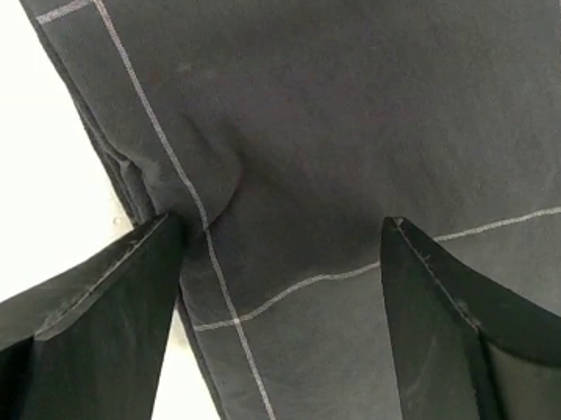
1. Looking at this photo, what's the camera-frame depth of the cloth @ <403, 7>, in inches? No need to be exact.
around 5 in
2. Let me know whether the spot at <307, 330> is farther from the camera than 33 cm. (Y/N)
N
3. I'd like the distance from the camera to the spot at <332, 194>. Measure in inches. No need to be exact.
around 6 in
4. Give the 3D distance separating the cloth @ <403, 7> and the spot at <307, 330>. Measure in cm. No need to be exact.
around 8 cm
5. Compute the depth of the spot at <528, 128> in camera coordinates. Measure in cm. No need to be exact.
around 14 cm
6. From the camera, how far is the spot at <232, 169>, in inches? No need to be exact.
around 5 in
